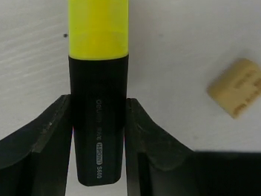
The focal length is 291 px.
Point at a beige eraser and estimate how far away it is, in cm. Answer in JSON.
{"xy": [239, 86], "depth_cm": 17.4}
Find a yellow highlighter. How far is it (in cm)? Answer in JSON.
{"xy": [98, 28], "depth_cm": 11.9}
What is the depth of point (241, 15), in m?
0.174
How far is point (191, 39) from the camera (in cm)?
17.7
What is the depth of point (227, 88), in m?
0.174
